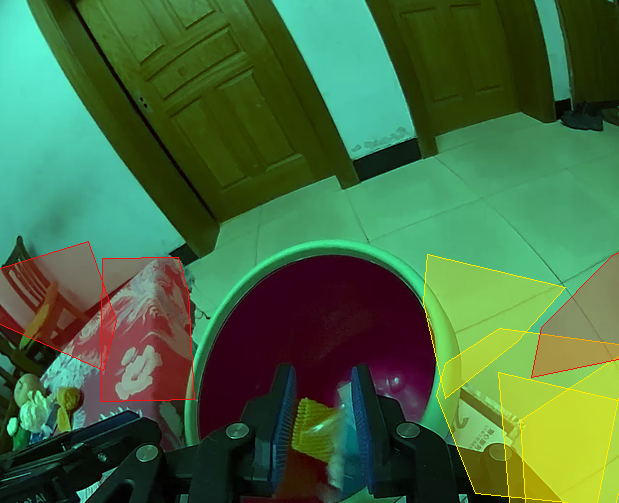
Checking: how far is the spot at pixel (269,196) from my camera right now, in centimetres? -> Approx. 176.0 centimetres.
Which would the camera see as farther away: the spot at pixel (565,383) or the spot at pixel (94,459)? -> The spot at pixel (565,383).
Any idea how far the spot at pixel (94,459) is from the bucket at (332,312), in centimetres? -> Approx. 27.6 centimetres.
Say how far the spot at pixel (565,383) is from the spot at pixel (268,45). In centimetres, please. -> Approx. 170.5 centimetres.
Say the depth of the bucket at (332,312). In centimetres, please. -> Approx. 33.2 centimetres.
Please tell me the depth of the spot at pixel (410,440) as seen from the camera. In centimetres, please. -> Approx. 6.8 centimetres.
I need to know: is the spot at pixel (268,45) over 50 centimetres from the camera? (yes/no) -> Yes.
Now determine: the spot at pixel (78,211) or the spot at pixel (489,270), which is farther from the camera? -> The spot at pixel (78,211).
